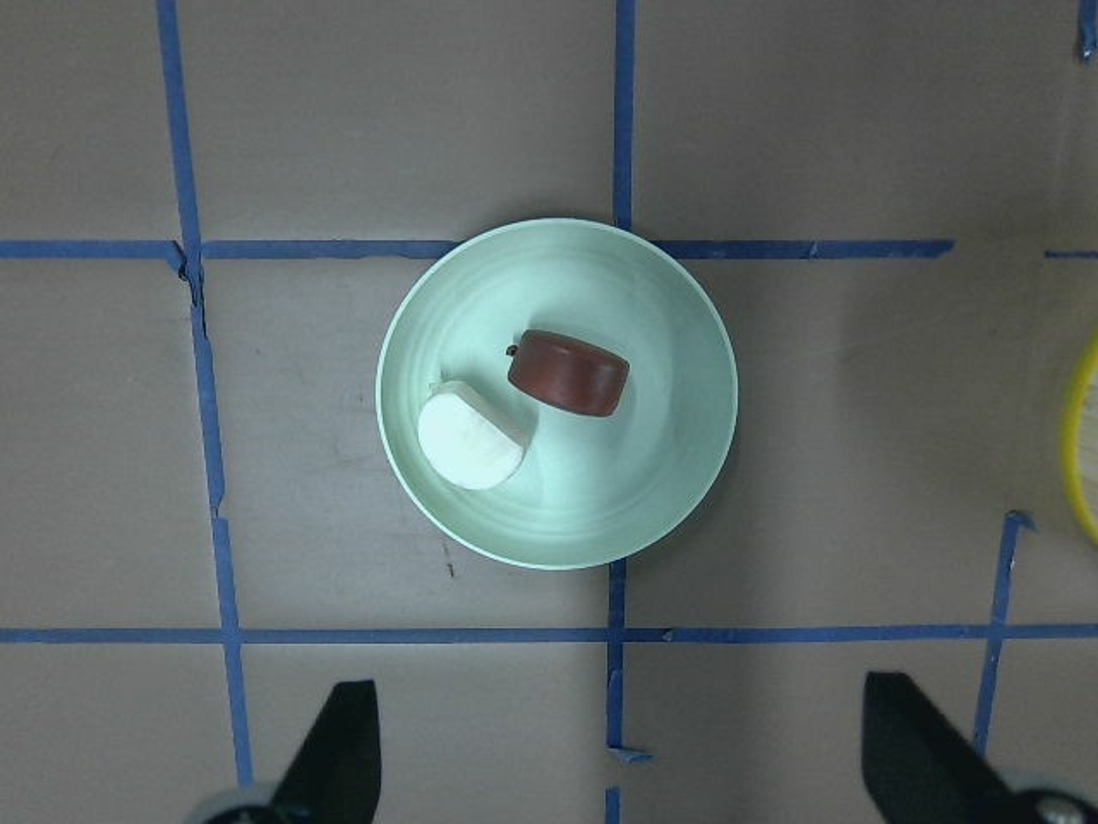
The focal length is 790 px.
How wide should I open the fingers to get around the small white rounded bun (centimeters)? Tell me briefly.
Looks like 6.1cm.
